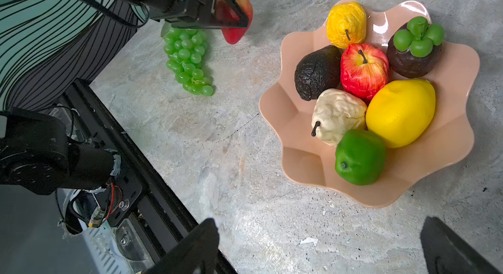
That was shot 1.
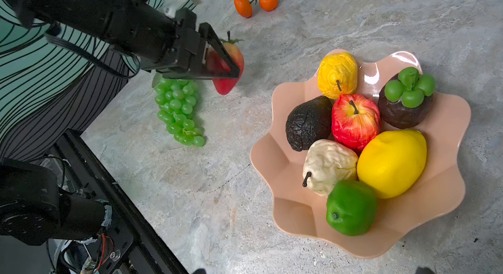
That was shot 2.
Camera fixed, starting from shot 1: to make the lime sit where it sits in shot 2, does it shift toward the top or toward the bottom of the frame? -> toward the bottom
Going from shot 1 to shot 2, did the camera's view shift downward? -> no
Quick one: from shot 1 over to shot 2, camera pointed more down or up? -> up
